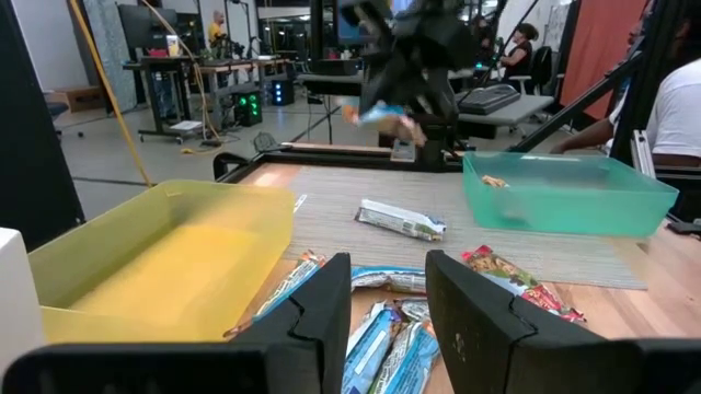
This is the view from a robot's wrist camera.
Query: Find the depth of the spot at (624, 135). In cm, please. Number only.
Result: 65.3
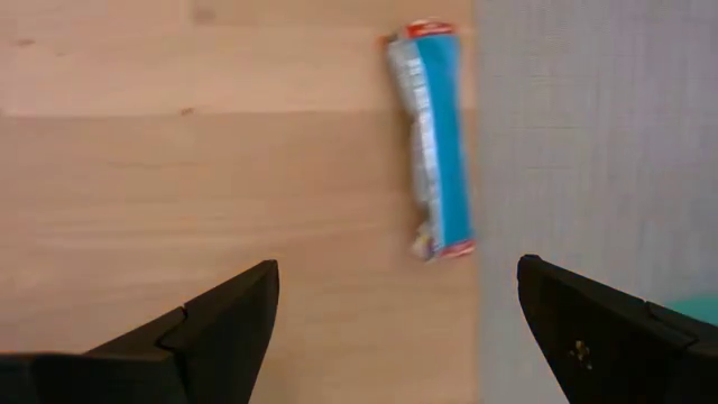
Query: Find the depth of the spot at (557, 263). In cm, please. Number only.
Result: 23.5
